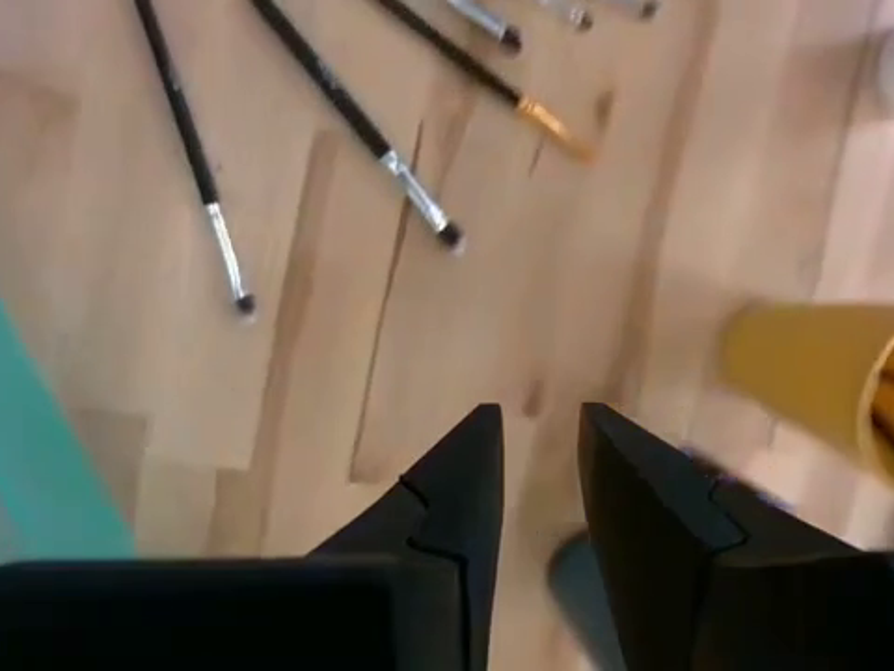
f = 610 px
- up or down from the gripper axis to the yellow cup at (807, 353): down
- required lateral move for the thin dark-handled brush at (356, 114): left
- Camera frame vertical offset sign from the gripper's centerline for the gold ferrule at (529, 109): up
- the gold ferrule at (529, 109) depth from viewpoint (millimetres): 278
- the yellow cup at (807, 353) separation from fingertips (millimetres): 193
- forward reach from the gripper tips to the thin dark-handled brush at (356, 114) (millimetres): 178
